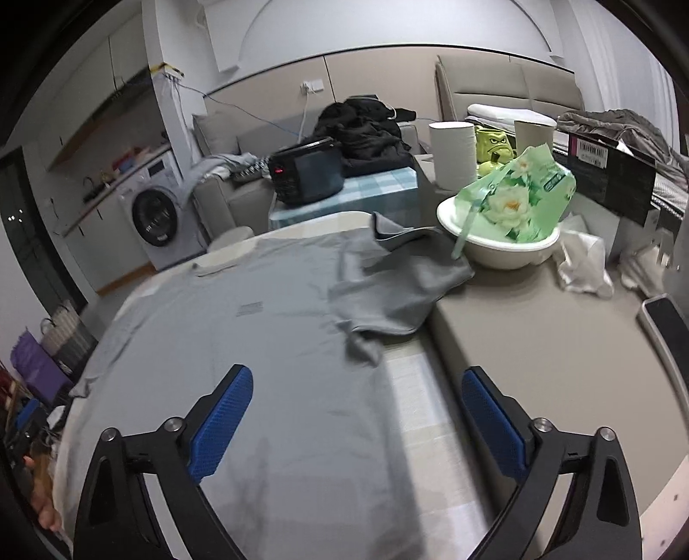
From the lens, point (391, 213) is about 0.937 m away.
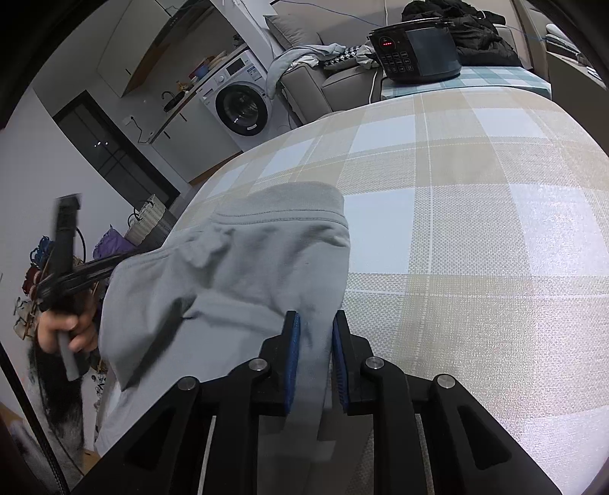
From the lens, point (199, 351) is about 0.160 m away.
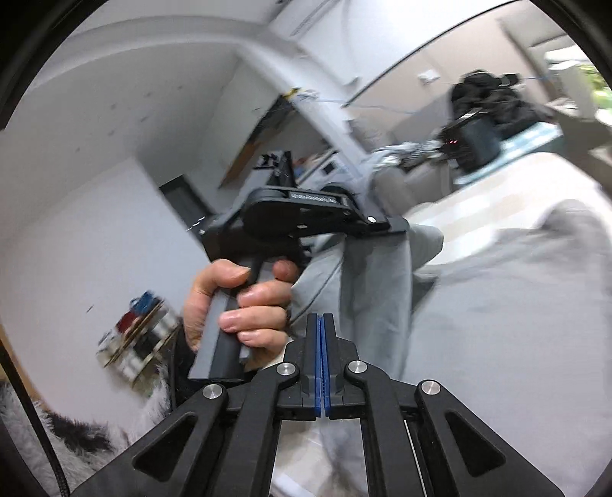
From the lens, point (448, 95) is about 1.416 m away.
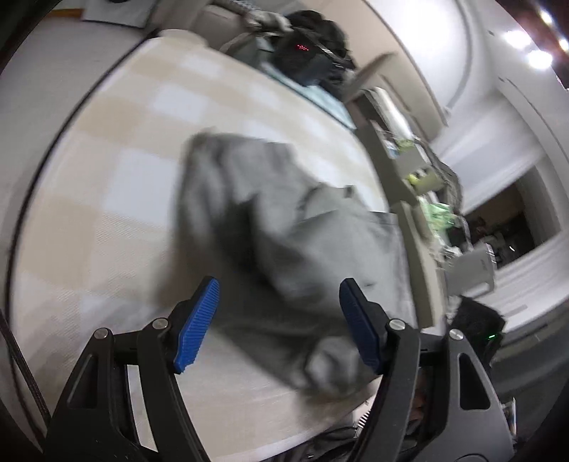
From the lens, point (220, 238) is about 0.237 m away.
